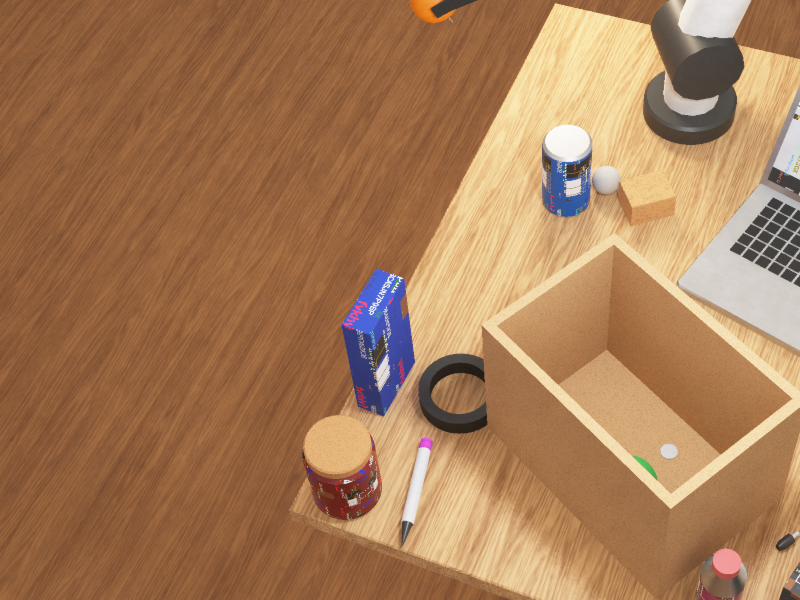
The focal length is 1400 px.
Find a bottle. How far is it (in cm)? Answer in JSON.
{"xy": [722, 577], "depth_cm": 150.9}
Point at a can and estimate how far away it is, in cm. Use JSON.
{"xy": [566, 170], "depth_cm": 185.2}
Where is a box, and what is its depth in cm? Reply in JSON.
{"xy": [379, 342], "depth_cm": 166.1}
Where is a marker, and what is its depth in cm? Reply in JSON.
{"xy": [415, 487], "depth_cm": 168.8}
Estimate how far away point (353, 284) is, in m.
2.883
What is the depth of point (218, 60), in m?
3.307
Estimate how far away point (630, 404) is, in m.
1.746
